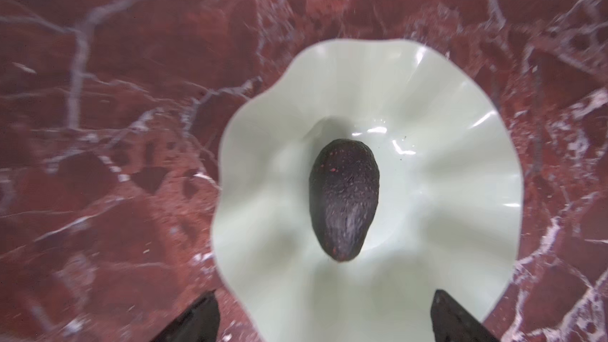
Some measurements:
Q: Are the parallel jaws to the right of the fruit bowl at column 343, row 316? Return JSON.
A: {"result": false}
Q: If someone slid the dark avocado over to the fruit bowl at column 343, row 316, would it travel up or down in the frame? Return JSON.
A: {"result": "down"}
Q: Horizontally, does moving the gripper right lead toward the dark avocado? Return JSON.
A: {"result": true}
